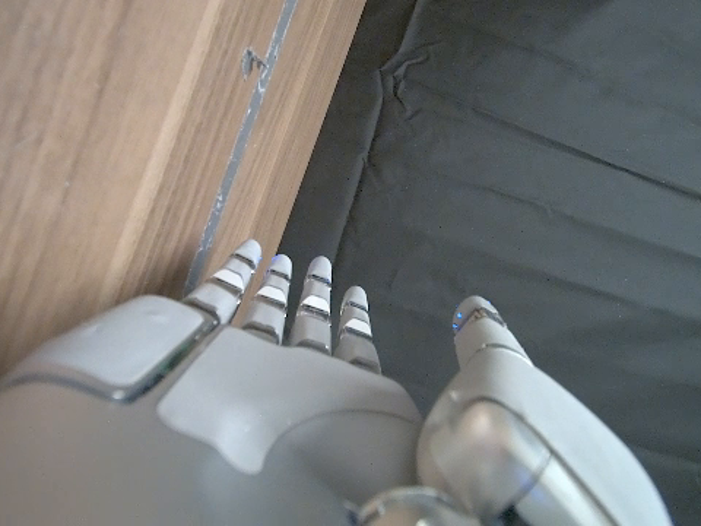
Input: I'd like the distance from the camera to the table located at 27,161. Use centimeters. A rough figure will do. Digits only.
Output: 8
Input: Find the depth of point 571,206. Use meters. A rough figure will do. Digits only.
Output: 0.50
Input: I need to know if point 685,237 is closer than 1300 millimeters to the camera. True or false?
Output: True.
